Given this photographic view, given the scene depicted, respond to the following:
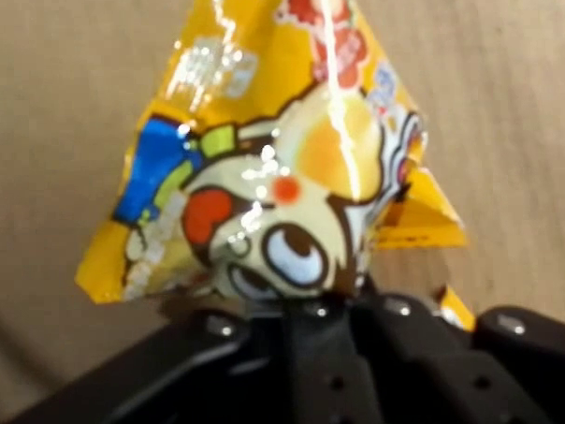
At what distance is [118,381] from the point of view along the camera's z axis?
10.2 cm

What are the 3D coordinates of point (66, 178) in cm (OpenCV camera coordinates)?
(-6.1, -1.0, 18.7)

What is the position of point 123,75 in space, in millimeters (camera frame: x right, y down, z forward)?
(-45, -38, 188)

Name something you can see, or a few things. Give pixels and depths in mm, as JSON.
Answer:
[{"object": "shiny yellow-orange packet", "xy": [268, 128], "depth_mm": 123}]

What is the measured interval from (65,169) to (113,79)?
0.03 metres

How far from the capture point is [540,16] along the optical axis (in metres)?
0.22

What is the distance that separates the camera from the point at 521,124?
221 millimetres

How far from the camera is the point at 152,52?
0.19 m

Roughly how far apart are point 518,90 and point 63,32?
13.7cm

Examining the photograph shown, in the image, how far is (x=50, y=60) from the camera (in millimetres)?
182

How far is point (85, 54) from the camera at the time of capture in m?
0.18

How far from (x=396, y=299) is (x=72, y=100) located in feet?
0.34

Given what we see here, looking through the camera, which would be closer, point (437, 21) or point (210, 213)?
point (210, 213)

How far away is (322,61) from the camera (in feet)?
0.40

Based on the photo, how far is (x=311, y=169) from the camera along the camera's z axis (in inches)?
4.81

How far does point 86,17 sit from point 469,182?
124 millimetres

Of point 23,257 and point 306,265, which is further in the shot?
point 23,257

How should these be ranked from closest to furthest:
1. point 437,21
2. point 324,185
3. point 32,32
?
point 324,185 → point 32,32 → point 437,21
